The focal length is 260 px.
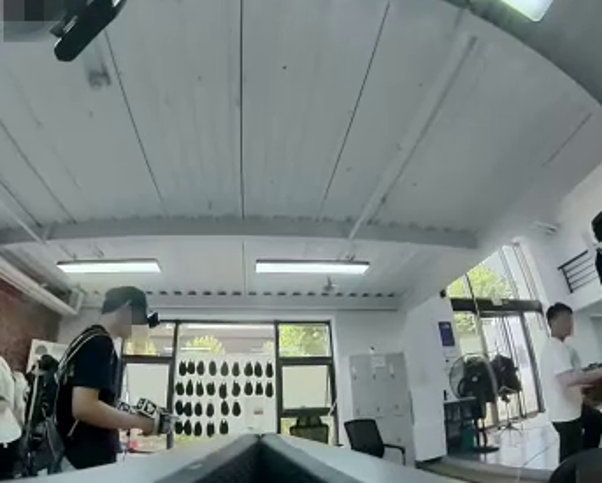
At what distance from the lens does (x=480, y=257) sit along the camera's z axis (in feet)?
9.879

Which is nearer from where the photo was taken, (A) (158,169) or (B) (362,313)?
(A) (158,169)

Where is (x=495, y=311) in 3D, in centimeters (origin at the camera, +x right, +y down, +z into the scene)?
(442.0, 135.6, 523.0)

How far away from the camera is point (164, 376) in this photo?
3515mm

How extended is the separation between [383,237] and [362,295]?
2.086 m

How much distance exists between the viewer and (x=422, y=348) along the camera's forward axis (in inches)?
172.38

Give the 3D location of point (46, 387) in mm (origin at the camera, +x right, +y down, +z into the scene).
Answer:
(-938, 491, 611)

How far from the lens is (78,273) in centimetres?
314.5

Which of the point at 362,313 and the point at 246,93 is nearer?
the point at 246,93

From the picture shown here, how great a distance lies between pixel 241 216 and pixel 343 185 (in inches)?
39.45

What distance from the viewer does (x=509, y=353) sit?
473.6 cm

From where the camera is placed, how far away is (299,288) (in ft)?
13.676

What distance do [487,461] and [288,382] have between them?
312.0cm

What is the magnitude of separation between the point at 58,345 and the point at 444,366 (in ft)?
21.149

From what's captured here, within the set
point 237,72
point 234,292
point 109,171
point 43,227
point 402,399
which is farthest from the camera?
point 234,292

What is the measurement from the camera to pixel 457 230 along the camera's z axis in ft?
9.853

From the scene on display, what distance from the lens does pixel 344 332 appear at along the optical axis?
14.134 feet

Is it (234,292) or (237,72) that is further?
(234,292)

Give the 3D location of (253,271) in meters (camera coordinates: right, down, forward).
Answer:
(-0.651, 0.401, 3.604)

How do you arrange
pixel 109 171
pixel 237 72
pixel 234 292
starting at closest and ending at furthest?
1. pixel 237 72
2. pixel 109 171
3. pixel 234 292

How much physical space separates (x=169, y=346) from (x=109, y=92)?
12.334ft

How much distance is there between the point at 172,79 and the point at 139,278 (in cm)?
301.2

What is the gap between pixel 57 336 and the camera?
3.126m
